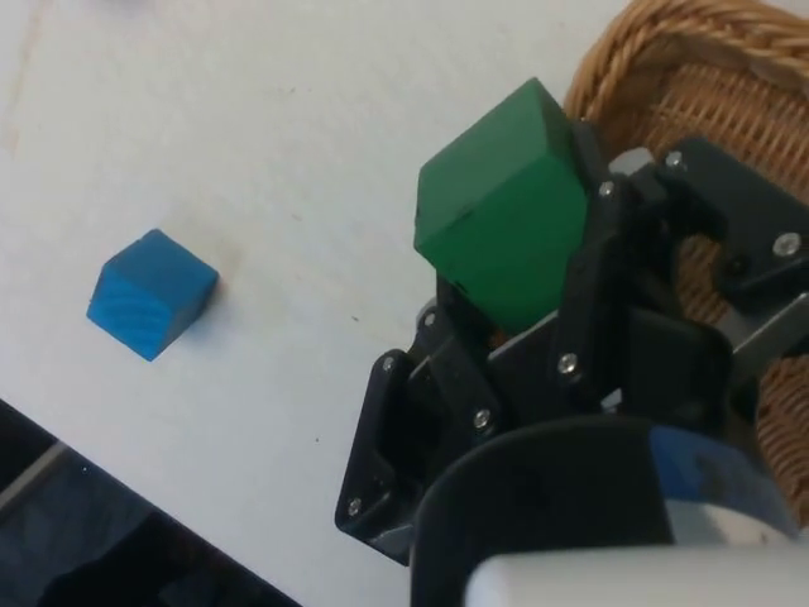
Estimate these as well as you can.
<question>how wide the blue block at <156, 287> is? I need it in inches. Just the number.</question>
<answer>2.6</answer>
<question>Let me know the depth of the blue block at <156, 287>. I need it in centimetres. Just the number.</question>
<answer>45.4</answer>
